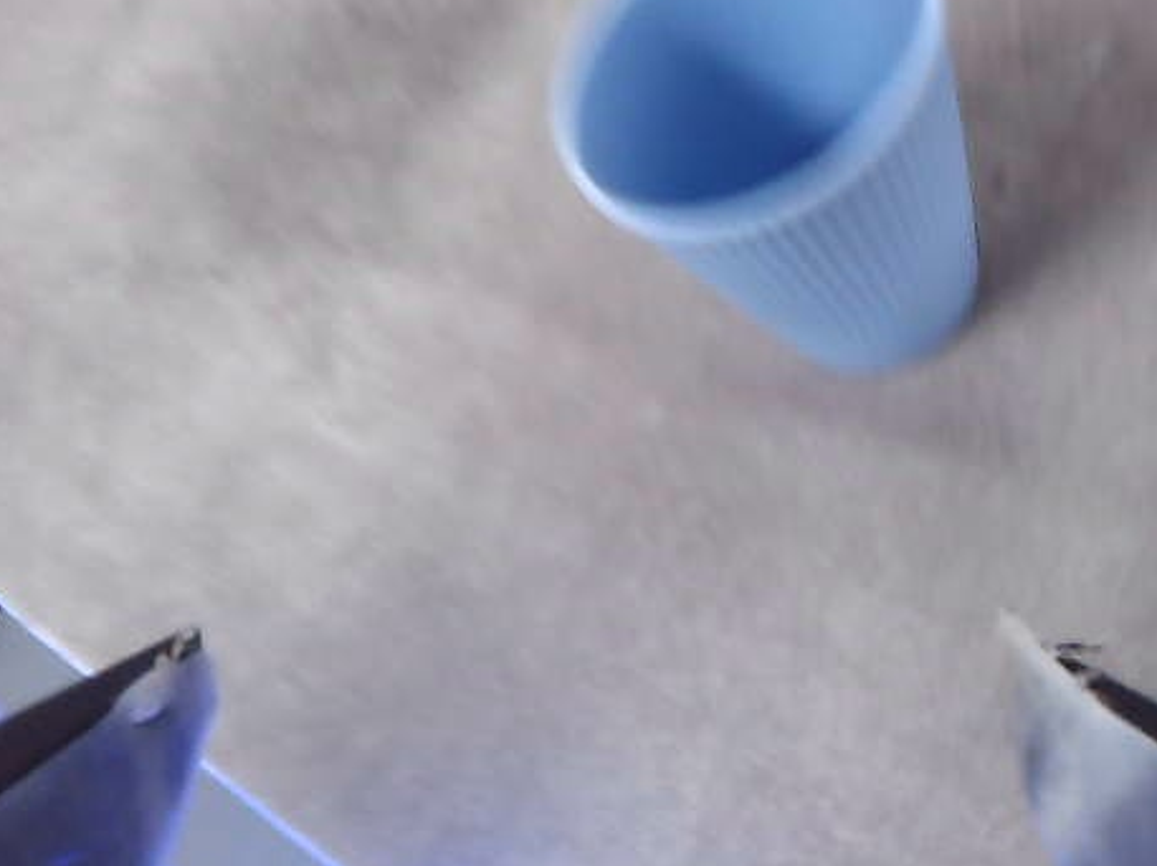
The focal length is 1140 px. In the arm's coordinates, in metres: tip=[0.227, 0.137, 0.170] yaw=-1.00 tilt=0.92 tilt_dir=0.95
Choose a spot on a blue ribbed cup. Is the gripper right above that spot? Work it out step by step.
Blue ribbed cup: pixel (760, 115)
Going straight down, the gripper lands at: (911, 837)
Error right in the picture ≈ -0.008 m
Error up in the picture ≈ 0.169 m
Picture right, in the arm's axes = (cos(yaw), sin(yaw)) = (cos(-1.00), sin(-1.00)) = (0.540, -0.841)
Picture up, in the arm's axes = (-sin(yaw), cos(yaw)) = (0.841, 0.540)
Move = error right × picture right + error up × picture up = -0.008 × (0.540, -0.841) + 0.169 × (0.841, 0.540) = (0.138, 0.098) m
New position = tip + move = (0.227, 0.137) + (0.138, 0.098) = (0.365, 0.235) m
Length of the move = √(0.138² + 0.098²) = 0.169 m
Lined up (within 0.02 m)? 0.169 ≥ 0.02, so no
